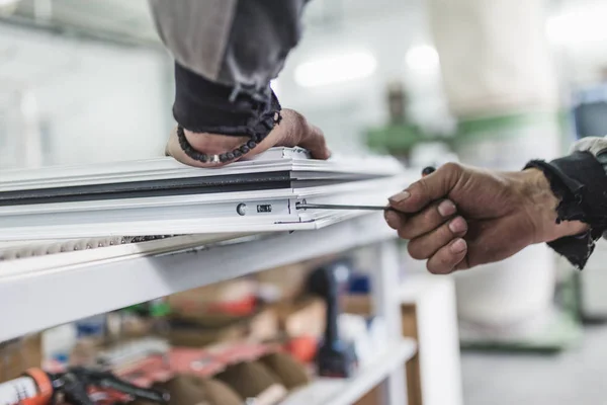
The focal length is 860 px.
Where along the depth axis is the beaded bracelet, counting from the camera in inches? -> 24.4 in
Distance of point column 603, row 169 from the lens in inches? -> 31.0 in
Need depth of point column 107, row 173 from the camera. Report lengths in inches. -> 26.4 in
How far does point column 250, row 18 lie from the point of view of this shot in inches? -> 20.9 in
